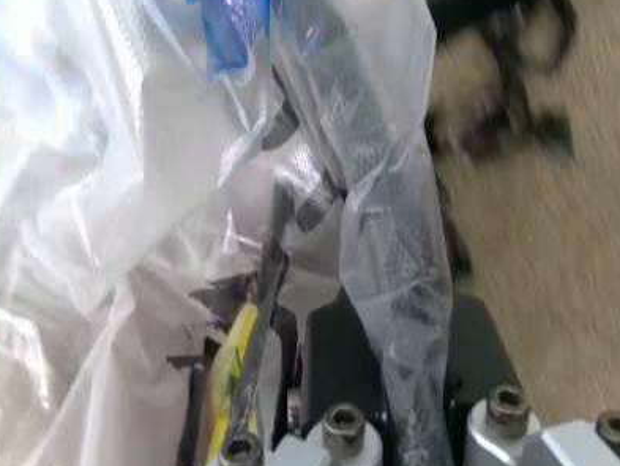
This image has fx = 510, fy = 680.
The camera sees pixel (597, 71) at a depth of 393 millimeters.
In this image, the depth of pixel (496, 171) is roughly 407 millimeters.
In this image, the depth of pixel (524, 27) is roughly 420 millimeters.
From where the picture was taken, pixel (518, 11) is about 413 millimeters away.
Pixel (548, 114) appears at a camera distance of 401 millimeters.
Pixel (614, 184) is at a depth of 363 millimeters.
